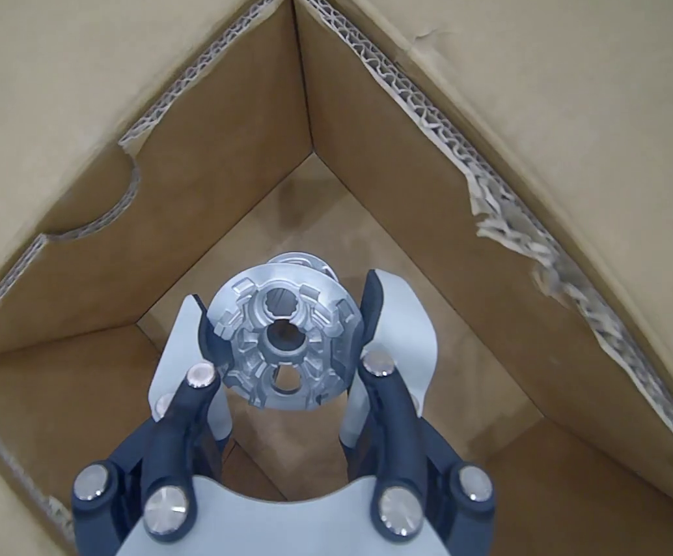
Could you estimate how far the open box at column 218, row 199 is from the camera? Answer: 20.4 cm
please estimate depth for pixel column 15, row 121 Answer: 10.7 cm
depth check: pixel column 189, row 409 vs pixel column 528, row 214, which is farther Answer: pixel column 528, row 214
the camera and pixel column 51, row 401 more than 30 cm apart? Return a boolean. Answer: false
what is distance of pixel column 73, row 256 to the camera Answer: 13.7 cm
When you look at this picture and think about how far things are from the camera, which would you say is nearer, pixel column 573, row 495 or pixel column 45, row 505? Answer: pixel column 45, row 505
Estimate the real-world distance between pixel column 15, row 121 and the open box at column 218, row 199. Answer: 10.9 cm
